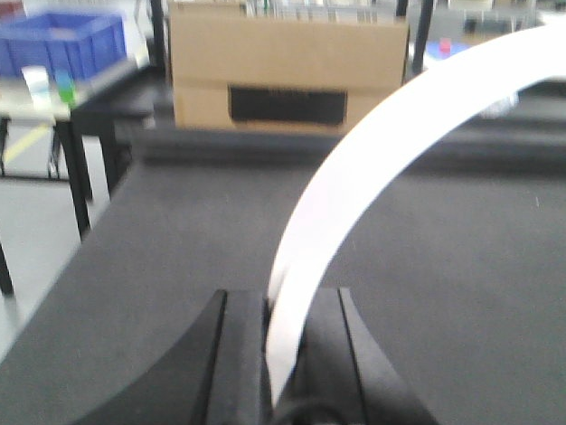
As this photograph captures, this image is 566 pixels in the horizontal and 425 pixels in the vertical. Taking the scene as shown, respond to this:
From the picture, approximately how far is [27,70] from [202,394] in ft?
5.319

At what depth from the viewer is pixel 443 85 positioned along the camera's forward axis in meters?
0.088

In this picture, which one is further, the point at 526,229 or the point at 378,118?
the point at 526,229

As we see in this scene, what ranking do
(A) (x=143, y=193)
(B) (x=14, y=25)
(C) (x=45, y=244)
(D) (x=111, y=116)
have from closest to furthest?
1. (A) (x=143, y=193)
2. (D) (x=111, y=116)
3. (B) (x=14, y=25)
4. (C) (x=45, y=244)

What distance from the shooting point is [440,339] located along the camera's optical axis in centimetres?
55.2

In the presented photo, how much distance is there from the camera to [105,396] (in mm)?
458

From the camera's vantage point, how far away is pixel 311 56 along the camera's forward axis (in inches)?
34.01

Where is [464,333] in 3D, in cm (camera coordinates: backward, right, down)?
(-56.4, 22.2, 14.8)

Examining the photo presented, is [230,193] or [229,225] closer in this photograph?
[229,225]

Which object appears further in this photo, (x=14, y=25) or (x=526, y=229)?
(x=14, y=25)

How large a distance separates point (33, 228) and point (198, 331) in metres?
2.205

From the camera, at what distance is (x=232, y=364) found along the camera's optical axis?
0.082m

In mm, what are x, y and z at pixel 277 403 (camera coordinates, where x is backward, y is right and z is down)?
(-84, -1, 35)

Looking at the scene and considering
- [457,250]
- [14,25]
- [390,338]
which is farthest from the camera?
[14,25]

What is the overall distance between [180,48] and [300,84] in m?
0.244

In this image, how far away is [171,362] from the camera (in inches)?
3.20

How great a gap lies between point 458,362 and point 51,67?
1.423m

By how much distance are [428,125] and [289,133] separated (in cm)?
83.2

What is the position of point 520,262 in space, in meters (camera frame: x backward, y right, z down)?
(-0.700, 0.362, 0.076)

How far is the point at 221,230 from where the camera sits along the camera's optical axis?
28.83 inches

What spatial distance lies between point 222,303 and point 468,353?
51.2 cm

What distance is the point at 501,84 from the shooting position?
0.286ft

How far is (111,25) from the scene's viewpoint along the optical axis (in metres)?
1.579
